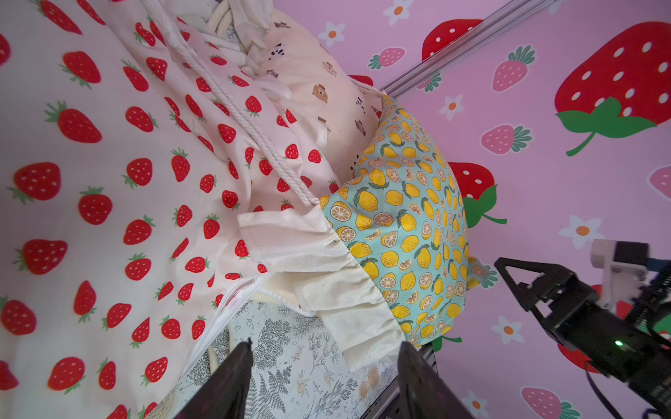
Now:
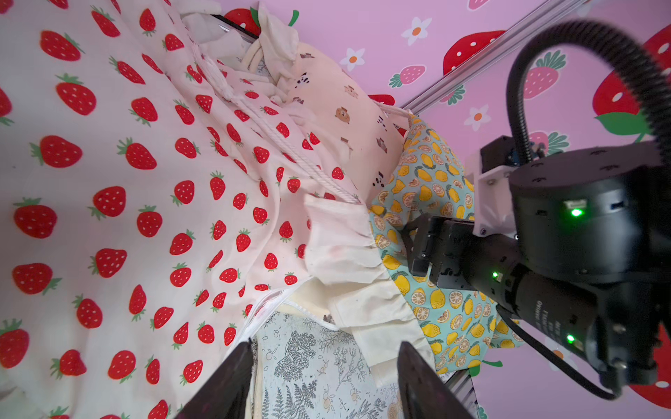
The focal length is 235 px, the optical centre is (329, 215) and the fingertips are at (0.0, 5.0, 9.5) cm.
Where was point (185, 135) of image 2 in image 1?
[137, 103]
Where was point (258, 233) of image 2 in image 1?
[228, 218]
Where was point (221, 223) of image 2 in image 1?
[186, 208]
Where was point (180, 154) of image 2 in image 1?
[132, 126]
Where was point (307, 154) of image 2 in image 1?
[281, 134]
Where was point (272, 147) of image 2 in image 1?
[239, 125]
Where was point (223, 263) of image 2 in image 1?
[189, 252]
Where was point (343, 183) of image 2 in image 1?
[320, 167]
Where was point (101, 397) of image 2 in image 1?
[40, 410]
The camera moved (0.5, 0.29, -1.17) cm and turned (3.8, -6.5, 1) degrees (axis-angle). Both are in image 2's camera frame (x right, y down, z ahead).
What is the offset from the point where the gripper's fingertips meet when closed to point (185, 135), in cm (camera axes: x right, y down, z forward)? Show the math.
In image 1: (137, 103)
Lens distortion: small
Without the rotation = (137, 103) rotated by (-3.8, 6.5, -1) degrees = (181, 132)
Parallax in x = 181 - 185 = -4 px, too small to triangulate
Estimated depth ≈ 18.2 cm
Right of the camera ≈ -11.2 cm
Down from the camera ≈ -5.8 cm
Offset = (right, down, depth) - fingertips = (-11.2, -5.8, 18.2) - (0.0, 5.0, 9.5) = (-11.2, -10.8, 8.7) cm
Between the fingers? no
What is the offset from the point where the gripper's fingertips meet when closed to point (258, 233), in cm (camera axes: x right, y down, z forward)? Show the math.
In image 1: (228, 218)
Lens distortion: small
Without the rotation = (228, 218) rotated by (-3.8, 6.5, -1) degrees = (258, 235)
Parallax in y = 235 - 233 = 2 px, too small to triangulate
Estimated depth ≈ 23.4 cm
Right of the camera = (x - centre x) × depth / focal length = (258 - 329) × 23.4 / 235 = -7.1 cm
Down from the camera = (y - centre y) × depth / focal length = (233 - 215) × 23.4 / 235 = 1.8 cm
Offset = (right, down, depth) - fingertips = (-7.1, 1.8, 23.4) - (0.0, 5.0, 9.5) = (-7.1, -3.2, 13.9) cm
Between the fingers? no
